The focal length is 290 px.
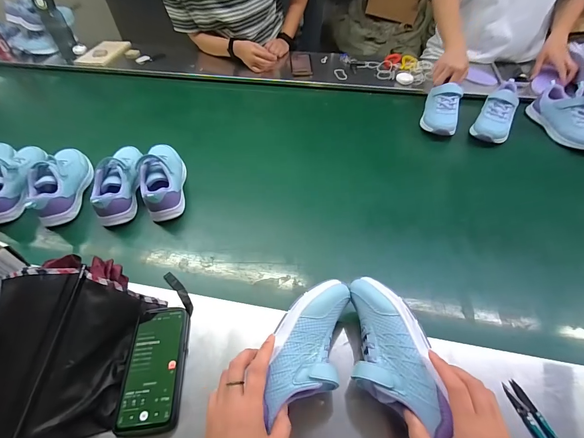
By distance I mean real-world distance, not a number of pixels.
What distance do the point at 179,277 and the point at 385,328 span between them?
1.197 feet

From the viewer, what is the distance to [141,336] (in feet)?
1.43

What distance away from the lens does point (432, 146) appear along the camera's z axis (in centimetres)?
78.5

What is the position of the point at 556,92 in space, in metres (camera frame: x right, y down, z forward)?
(0.722, -0.345, 0.796)

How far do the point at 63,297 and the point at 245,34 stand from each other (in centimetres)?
101.7

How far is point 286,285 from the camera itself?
52.8 cm

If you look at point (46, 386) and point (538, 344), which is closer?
point (46, 386)

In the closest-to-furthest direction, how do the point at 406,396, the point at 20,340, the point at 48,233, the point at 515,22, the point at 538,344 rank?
the point at 406,396 → the point at 20,340 → the point at 538,344 → the point at 48,233 → the point at 515,22

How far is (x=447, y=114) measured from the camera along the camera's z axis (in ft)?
2.57

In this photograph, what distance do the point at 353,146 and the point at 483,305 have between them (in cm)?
48.1

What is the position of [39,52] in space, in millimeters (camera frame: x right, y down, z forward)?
(-962, -634, 1111)

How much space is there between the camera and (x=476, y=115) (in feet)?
2.64

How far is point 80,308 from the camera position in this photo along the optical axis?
401 millimetres

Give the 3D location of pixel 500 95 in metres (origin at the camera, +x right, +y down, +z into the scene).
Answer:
(0.551, -0.326, 0.771)

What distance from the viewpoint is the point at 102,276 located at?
42.1cm

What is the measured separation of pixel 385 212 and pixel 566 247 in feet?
1.15

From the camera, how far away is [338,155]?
770mm

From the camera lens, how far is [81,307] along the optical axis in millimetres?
401

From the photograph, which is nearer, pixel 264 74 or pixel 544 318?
pixel 544 318

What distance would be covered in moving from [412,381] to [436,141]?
66.2cm

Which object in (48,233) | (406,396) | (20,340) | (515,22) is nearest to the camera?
(406,396)

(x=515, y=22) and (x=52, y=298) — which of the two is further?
(x=515, y=22)

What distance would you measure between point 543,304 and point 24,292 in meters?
0.80
